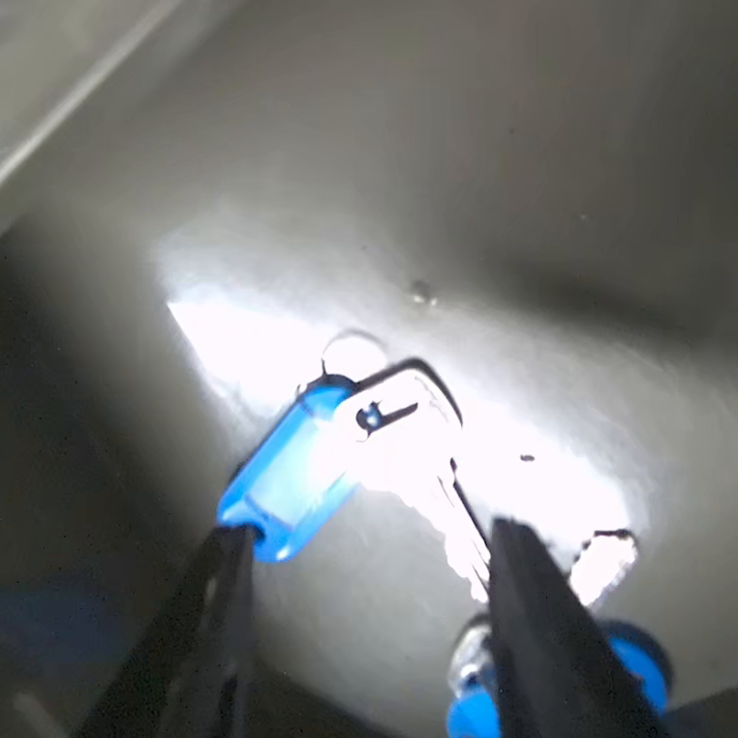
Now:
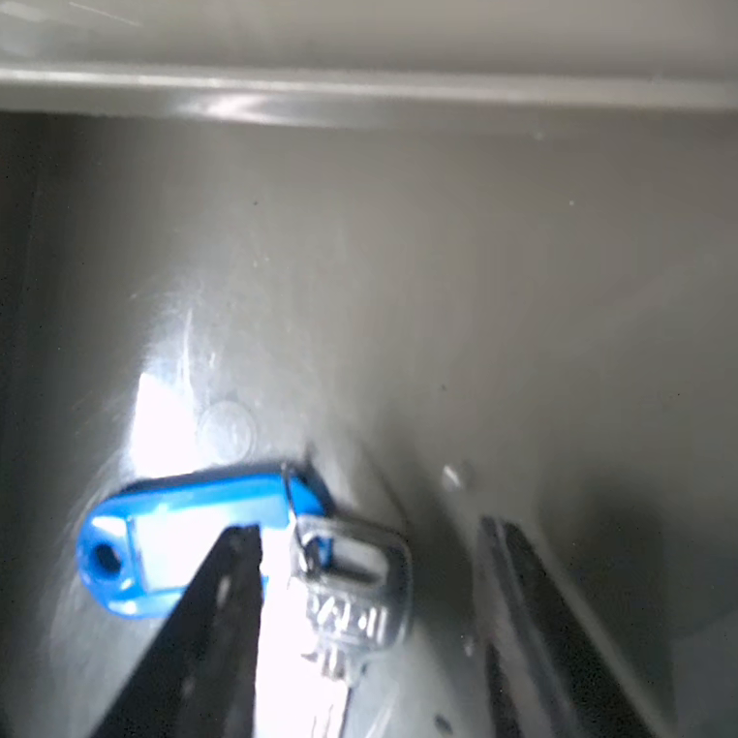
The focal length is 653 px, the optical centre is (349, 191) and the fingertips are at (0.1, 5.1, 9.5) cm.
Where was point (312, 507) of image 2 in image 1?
[342, 396]
